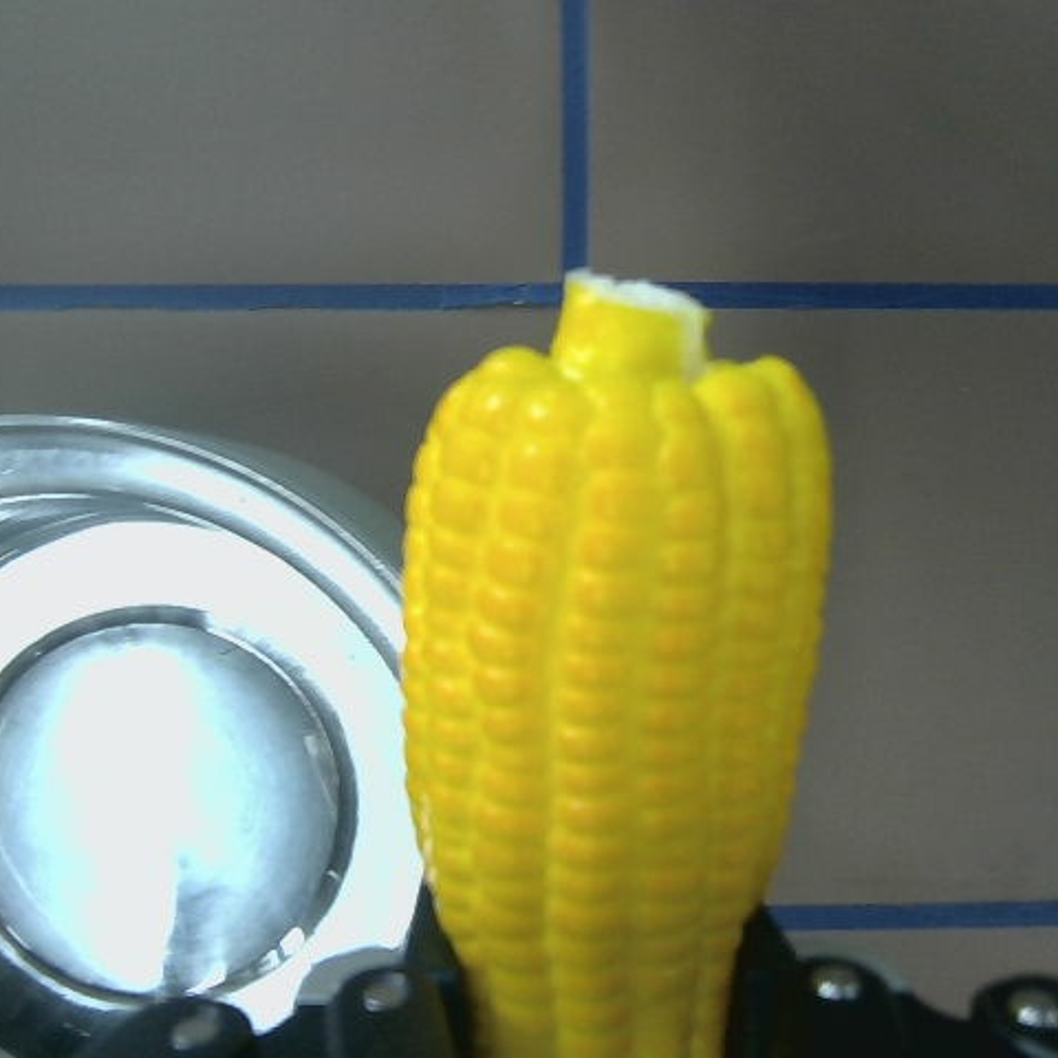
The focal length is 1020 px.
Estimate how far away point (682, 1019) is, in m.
0.119
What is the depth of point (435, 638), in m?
0.111
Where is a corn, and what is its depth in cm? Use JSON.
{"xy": [616, 545], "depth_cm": 10.0}
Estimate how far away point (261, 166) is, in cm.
38.3
